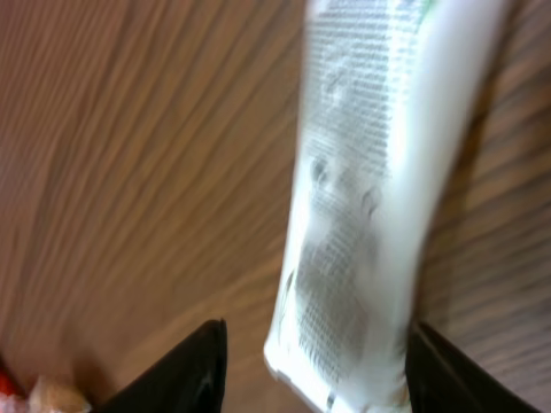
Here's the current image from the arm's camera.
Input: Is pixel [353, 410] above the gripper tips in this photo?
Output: no
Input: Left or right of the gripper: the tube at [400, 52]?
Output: right
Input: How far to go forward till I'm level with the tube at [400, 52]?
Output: approximately 5 cm
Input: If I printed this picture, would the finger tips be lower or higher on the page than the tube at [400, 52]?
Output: lower
